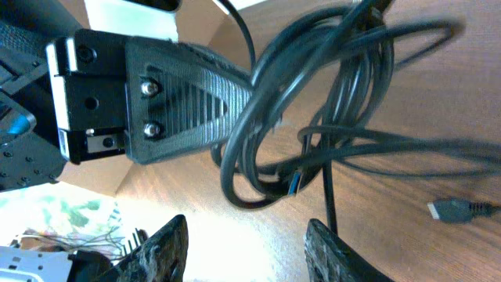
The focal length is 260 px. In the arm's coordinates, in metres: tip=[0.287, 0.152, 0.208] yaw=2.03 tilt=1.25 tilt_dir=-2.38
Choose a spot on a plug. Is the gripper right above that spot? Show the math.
Plug: pixel (452, 211)
Where the gripper would land: below the picture
Gap right in the picture ≈ 0.058 m
Gap up in the picture ≈ 0.066 m
Picture right, in the arm's axes = (cos(yaw), sin(yaw)) = (cos(2.03), sin(2.03)) = (-0.443, 0.896)
Picture up, in the arm's axes = (-sin(yaw), cos(yaw)) = (-0.896, -0.443)
Move = gap right · picture right + gap up · picture up = 0.058 · (-0.443, 0.896) + 0.066 · (-0.896, -0.443) = (-0.085, 0.023) m
Goal = tip + move = (0.287, 0.152) + (-0.085, 0.023) = (0.202, 0.175) m
Length of the move = √((-0.085)² + 0.023²) = 0.088 m
Lined up (within 0.02 m)? 0.088 ≥ 0.02, so no
